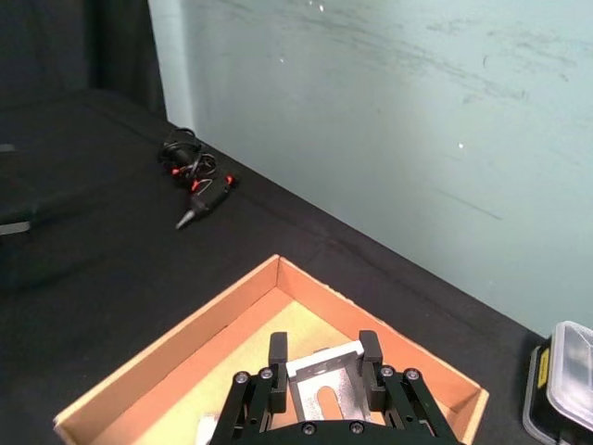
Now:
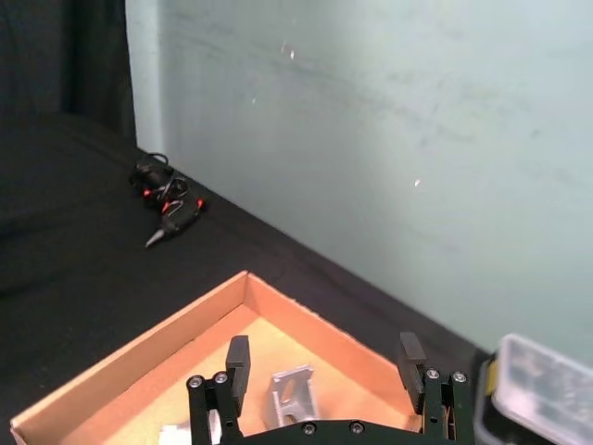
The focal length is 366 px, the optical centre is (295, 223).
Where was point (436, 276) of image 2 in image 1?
[480, 245]
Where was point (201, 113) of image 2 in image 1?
[228, 78]
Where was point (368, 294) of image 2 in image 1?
[406, 272]
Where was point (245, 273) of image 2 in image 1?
[276, 257]
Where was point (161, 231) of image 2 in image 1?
[191, 212]
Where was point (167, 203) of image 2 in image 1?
[196, 181]
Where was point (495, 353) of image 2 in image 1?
[549, 339]
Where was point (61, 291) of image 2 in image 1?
[98, 278]
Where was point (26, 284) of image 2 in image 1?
[65, 271]
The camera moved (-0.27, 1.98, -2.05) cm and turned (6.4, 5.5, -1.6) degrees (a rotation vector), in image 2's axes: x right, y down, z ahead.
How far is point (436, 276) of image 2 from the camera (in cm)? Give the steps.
Match in image 1: (480, 245)
Lens distortion: small
Corrected for the turn = (480, 245) rotated by (-6.4, -5.5, 1.6) degrees = (439, 289)
Disparity in y = 289 − 276 = 13 px
Pixels from centre = 289 − 223 = 66 px
Depth = (focal length × move down − pixels from centre × move ahead) ÷ disparity = (366 × 1.98 − 66 × (-2.05)) ÷ 13 = (724.68 − (-135.3)) ÷ 13 = 859.98 ÷ 13 = 66.2 cm
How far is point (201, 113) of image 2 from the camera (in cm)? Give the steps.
Match in image 1: (228, 78)
Lens distortion: small
Corrected for the turn = (228, 78) rotated by (-6.4, -5.5, 1.6) degrees = (198, 119)
Disparity in y = 119 − 113 = 6 px, too small to triangulate
Depth by eye ≈ 92.2 cm
